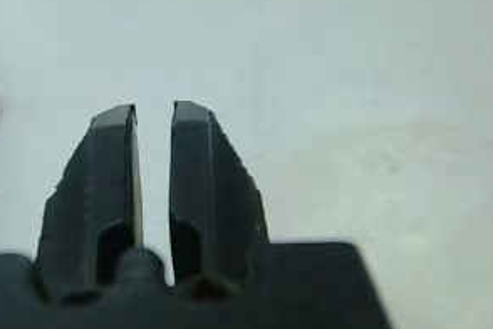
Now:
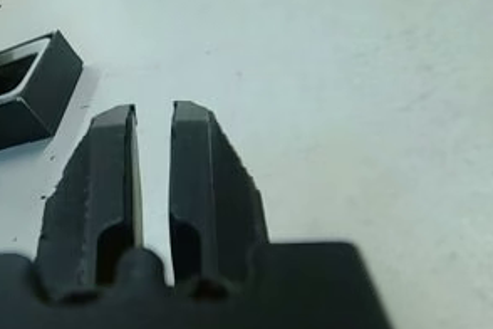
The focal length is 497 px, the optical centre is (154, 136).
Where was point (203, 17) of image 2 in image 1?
[102, 58]
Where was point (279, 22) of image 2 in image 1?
[164, 74]
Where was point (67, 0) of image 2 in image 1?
out of view
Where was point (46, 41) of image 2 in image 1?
out of view
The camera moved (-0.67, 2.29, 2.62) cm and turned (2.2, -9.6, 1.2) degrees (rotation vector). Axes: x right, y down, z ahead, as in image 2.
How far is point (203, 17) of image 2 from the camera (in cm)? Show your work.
Match in image 1: (102, 58)
Lens distortion: small
Without the rotation = (102, 58) rotated by (-2.2, 9.6, -1.2) degrees = (184, 78)
Shift in y = 78 - 17 = 61 px
Pixels from centre = 78 - 136 = -58 px
Depth = (focal length * move down - pixels from centre * move ahead) / shift = (497 * 2.29 - (-58) * 2.62) / 61 = (1138.13 - (-151.96)) / 61 = 1290.09 / 61 = 21.1 cm
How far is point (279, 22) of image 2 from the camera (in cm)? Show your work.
Match in image 1: (164, 74)
Lens distortion: small
Without the rotation = (164, 74) rotated by (-2.2, 9.6, -1.2) degrees = (247, 91)
Shift in y = 91 - 22 = 69 px
Pixels from centre = 91 - 136 = -45 px
Depth = (focal length * move down - pixels from centre * move ahead) / shift = (497 * 2.29 - (-45) * 2.62) / 69 = (1138.13 - (-117.9)) / 69 = 1256.03 / 69 = 18.2 cm
